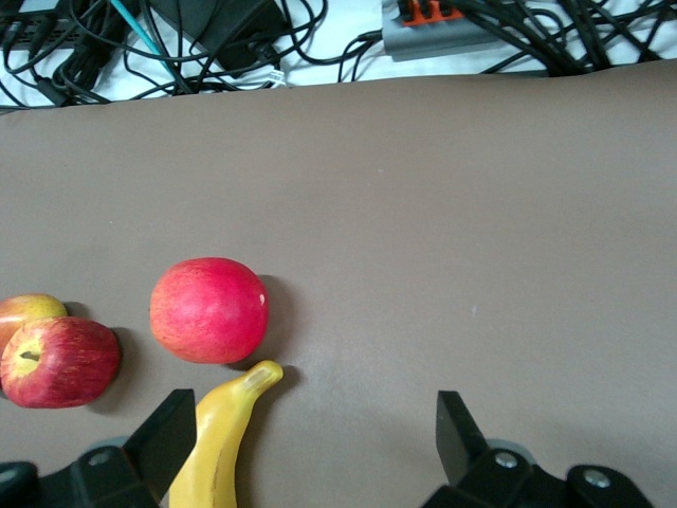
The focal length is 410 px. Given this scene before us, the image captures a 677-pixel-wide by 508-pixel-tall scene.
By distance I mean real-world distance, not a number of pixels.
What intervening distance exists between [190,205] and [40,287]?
0.181m

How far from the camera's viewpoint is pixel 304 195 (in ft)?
1.094

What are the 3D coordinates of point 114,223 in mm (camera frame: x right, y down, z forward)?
(-221, -34, 396)

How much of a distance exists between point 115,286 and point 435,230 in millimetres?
287

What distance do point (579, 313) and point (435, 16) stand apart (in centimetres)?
25.1

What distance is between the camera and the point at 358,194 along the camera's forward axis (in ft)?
1.041

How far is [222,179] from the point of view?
0.368 meters

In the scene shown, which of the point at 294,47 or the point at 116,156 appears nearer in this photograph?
the point at 294,47

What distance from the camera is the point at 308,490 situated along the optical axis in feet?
0.851

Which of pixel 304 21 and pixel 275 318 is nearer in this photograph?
pixel 275 318

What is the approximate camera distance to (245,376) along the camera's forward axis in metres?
0.269

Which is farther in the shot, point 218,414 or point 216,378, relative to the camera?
point 216,378

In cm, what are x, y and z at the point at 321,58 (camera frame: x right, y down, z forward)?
(-2.0, -18.9, 38.6)

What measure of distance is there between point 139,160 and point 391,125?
0.854ft

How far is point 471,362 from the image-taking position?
252 millimetres

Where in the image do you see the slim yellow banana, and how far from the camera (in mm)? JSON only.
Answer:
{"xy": [217, 450], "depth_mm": 254}

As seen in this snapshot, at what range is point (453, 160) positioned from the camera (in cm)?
30.0

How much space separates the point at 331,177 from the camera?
0.331 m
